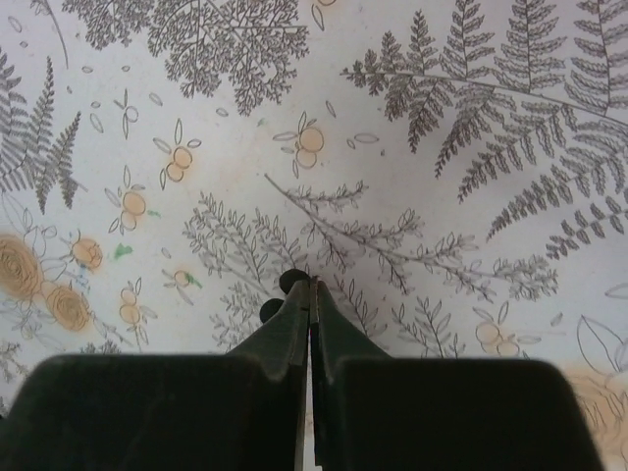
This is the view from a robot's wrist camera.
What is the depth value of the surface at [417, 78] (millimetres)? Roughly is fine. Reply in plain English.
139 millimetres or so.

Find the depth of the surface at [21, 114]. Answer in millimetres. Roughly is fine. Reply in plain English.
Around 192 millimetres.

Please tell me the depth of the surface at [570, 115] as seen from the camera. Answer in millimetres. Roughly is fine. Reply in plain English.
The camera is 129 millimetres from the surface at [570, 115].

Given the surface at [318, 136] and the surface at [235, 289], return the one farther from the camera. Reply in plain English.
the surface at [235, 289]

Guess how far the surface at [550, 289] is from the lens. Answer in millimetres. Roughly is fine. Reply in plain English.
It's roughly 144 millimetres from the lens.

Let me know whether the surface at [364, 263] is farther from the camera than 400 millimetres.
No.

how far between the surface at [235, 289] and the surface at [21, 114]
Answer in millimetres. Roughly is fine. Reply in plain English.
Just about 141 millimetres.

